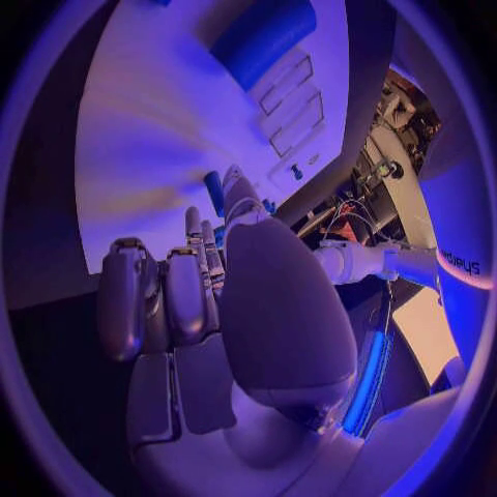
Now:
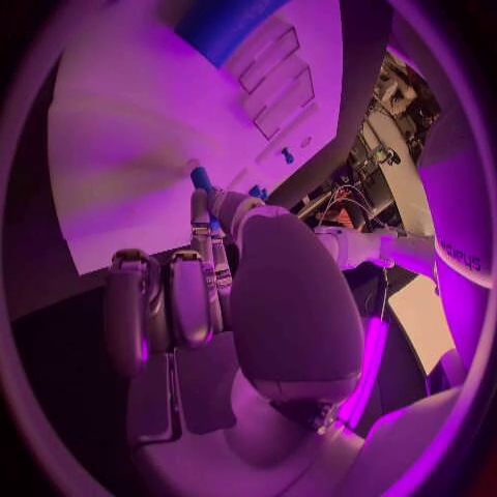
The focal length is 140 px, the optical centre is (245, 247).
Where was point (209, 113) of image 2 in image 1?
[231, 130]
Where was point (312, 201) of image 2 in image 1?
[316, 215]
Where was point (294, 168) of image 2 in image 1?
[301, 183]
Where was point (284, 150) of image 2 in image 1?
[293, 167]
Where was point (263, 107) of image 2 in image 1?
[279, 128]
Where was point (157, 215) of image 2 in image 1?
[173, 223]
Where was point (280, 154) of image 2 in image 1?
[289, 171]
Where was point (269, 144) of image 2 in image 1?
[281, 161]
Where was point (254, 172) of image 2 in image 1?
[265, 186]
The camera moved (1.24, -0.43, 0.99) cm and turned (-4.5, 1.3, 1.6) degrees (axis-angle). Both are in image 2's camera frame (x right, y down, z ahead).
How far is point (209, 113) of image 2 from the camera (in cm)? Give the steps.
In image 1: (231, 130)
Lens distortion: too large to triangulate
Depth by eye ~ 9.8 cm
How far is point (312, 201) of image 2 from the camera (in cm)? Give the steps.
In image 1: (316, 215)
Lens distortion: too large to triangulate
Depth by eye ~ 159.2 cm
